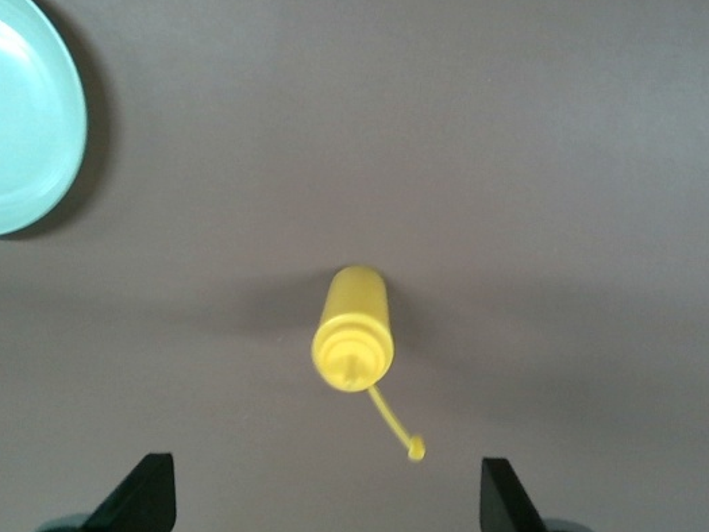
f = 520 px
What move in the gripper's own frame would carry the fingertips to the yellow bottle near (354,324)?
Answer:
right: 0.2in, up: 0.7in and forward: 5.5in
